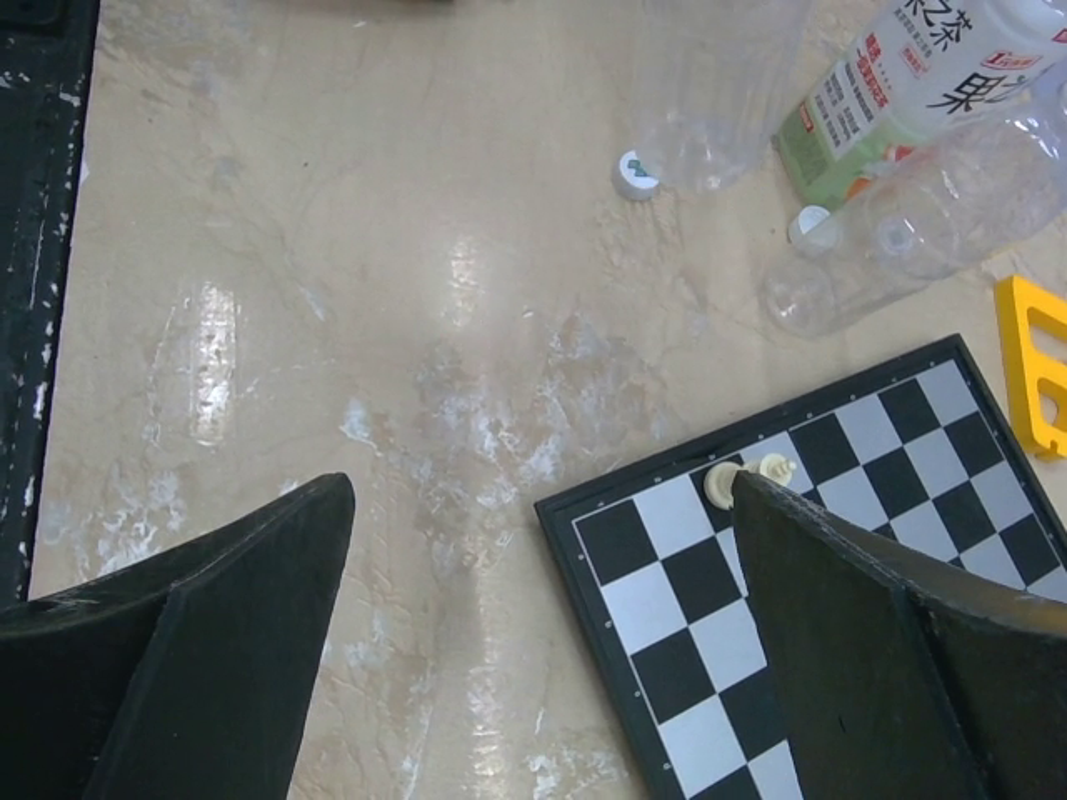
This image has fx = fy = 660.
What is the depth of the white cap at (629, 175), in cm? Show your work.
Physical size ~ 2.9 cm
Edge pixels: (618, 162), (648, 199)
Apparent size = sqrt((648 - 618)**2 + (199 - 162)**2) = 48 px
Distance = focal length * physical size / apparent size = 660 * 2.9 / 48 = 39.9 cm
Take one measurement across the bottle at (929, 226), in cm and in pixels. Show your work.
Physical size ~ 6.1 cm
Edge pixels: (898, 165), (954, 273)
Apparent size = sqrt((954 - 898)**2 + (273 - 165)**2) = 122 px
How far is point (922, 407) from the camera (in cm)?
41.0
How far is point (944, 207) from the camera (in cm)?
29.8
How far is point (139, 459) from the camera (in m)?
0.311
